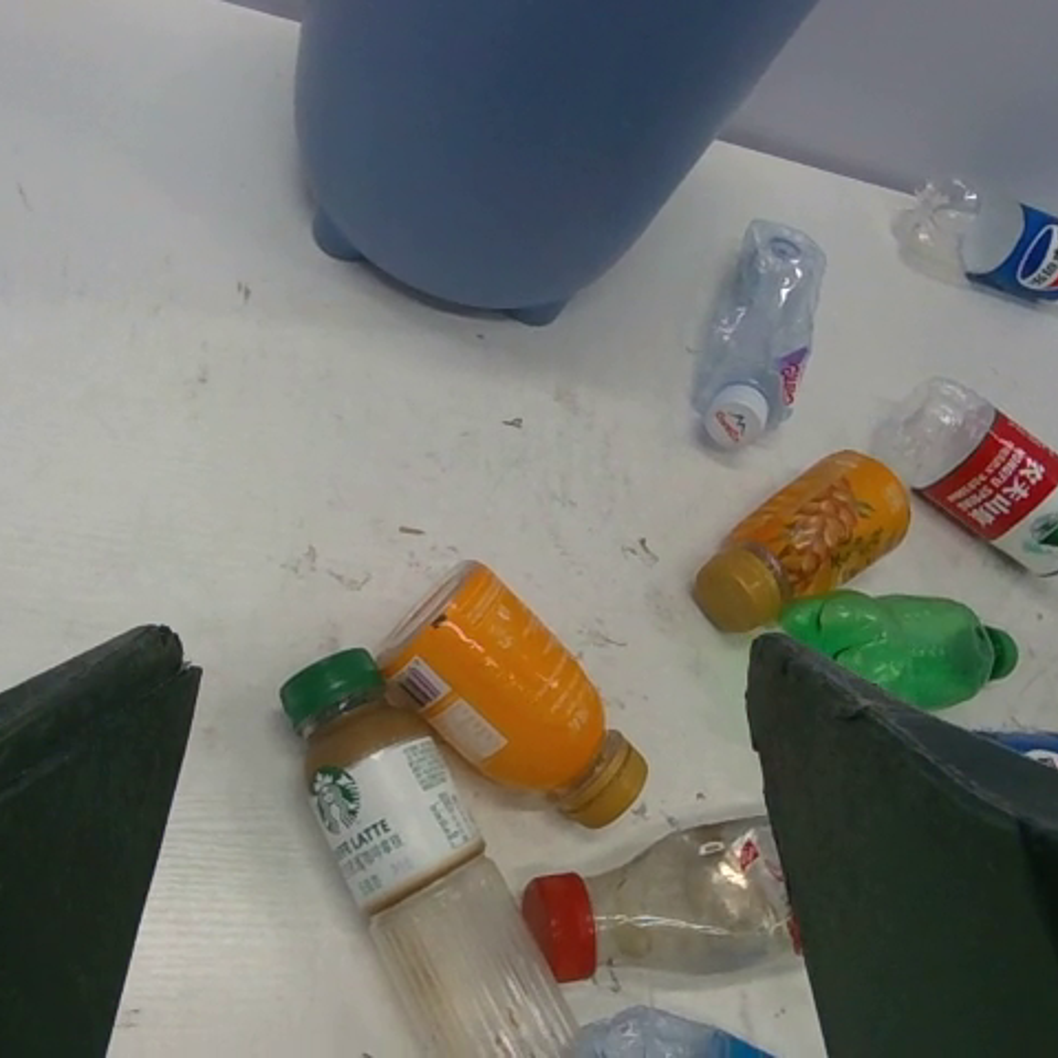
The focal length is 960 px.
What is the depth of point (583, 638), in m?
0.46
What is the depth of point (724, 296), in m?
0.60
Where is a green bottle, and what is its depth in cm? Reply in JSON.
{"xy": [911, 640], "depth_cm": 45.4}
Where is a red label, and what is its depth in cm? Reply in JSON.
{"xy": [1010, 474], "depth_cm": 53.9}
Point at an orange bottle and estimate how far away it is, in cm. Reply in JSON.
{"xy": [470, 660], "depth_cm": 37.2}
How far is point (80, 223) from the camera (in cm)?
47.4
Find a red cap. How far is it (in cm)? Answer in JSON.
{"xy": [556, 902], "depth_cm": 36.5}
